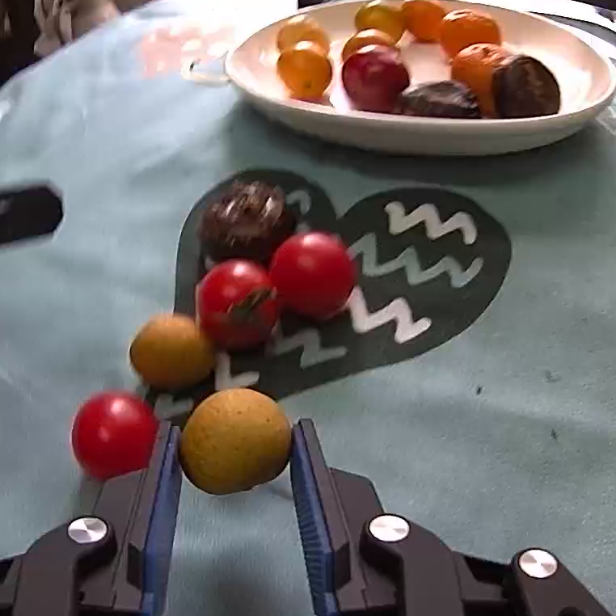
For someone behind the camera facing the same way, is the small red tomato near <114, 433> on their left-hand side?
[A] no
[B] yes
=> [B] yes
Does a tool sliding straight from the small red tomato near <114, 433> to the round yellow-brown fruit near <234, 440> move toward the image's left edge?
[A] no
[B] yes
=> [A] no
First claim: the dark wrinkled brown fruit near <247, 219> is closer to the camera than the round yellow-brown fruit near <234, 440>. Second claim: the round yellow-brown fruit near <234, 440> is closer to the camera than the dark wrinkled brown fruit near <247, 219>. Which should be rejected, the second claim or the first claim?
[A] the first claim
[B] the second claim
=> [A] the first claim
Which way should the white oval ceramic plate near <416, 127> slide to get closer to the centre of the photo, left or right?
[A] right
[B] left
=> [B] left
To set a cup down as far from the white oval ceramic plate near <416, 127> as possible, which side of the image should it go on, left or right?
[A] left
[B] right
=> [A] left
